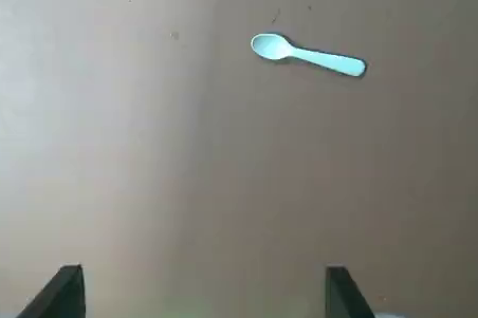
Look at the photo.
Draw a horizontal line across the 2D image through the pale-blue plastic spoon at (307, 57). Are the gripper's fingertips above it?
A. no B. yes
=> A. no
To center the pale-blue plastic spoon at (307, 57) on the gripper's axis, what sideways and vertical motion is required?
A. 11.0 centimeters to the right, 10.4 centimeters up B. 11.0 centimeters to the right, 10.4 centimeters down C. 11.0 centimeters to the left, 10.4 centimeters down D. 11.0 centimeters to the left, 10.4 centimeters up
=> A. 11.0 centimeters to the right, 10.4 centimeters up
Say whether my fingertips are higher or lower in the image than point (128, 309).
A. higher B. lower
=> A. higher
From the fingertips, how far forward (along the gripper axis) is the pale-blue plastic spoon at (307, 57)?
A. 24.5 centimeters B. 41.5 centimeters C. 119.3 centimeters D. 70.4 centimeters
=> B. 41.5 centimeters
